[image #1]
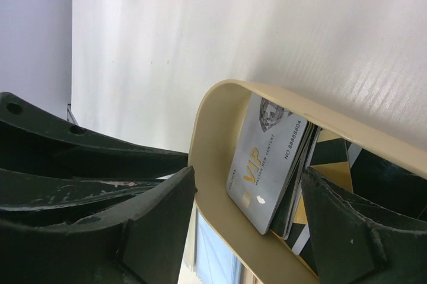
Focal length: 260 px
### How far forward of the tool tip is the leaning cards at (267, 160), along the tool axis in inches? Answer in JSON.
{"result_in": 0.6}

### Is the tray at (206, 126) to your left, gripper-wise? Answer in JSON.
{"result": true}

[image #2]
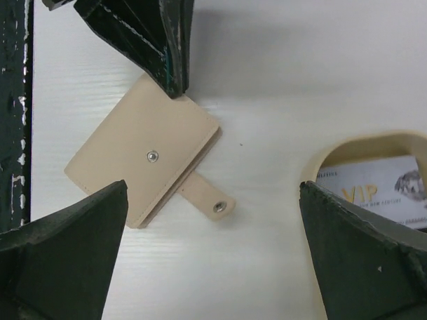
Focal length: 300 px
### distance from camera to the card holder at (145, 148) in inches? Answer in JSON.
{"result_in": 9.0}

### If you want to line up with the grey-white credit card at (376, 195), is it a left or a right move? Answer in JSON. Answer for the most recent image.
{"result": "right"}

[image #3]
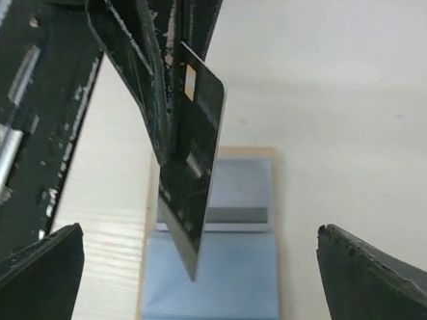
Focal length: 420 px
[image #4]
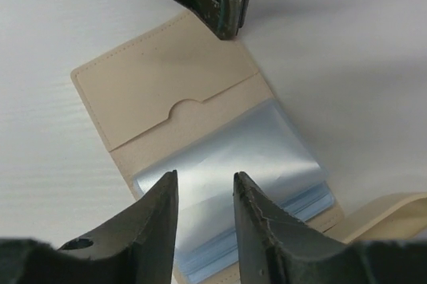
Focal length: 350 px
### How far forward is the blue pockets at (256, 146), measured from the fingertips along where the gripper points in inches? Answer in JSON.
{"result_in": 1.7}

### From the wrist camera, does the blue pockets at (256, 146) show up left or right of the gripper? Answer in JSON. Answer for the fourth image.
{"result": "right"}

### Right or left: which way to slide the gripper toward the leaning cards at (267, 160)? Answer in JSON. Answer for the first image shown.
{"result": "right"}

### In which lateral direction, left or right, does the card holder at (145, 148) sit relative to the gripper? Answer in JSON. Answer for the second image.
{"result": "left"}

